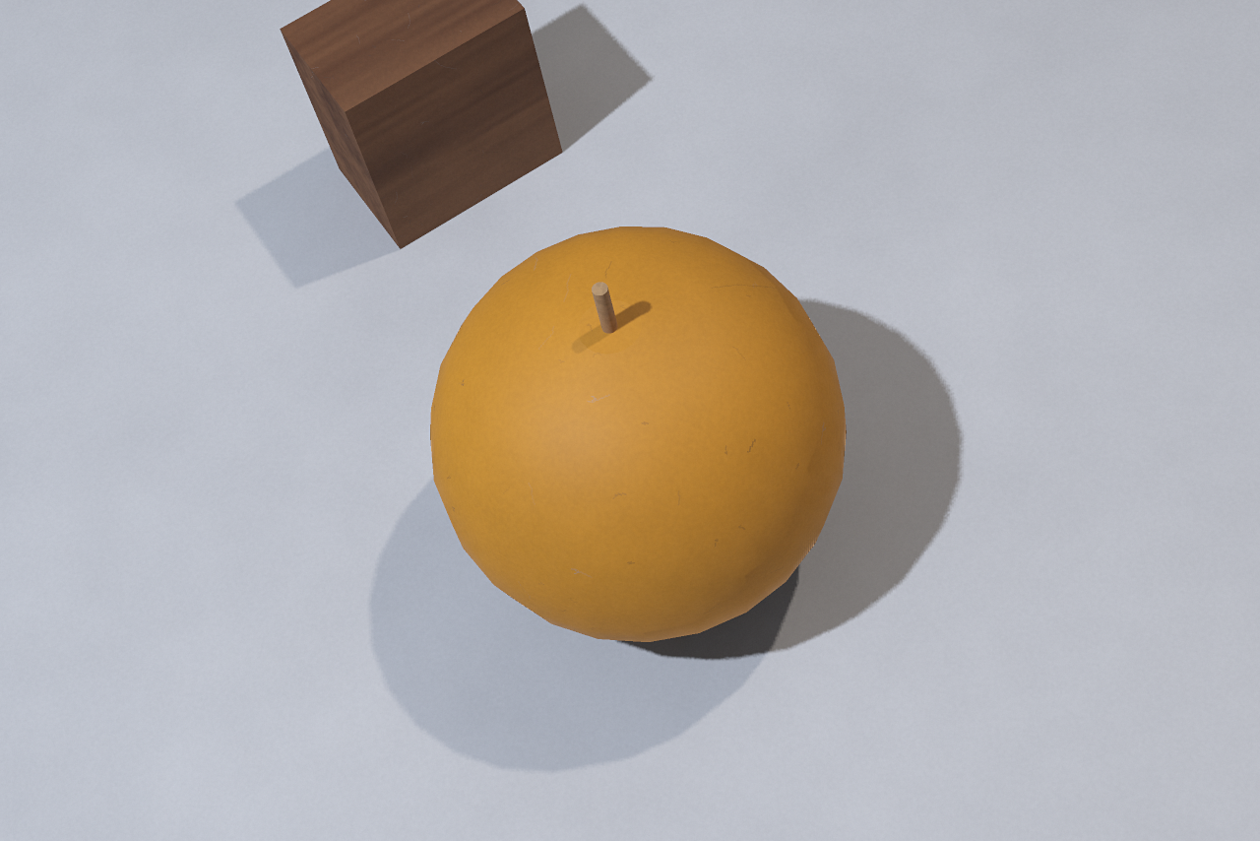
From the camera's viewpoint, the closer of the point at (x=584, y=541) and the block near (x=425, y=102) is the point at (x=584, y=541).
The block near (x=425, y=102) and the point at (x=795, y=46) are 9 centimeters apart.
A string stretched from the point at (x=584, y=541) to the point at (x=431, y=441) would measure 4 centimeters.
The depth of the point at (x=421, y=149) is 37 centimeters.
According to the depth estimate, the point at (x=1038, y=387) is 35 centimeters from the camera.
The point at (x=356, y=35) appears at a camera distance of 36 centimeters.
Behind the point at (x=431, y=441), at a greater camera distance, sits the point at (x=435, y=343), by 6 centimeters.
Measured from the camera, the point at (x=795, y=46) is 40 centimeters away.
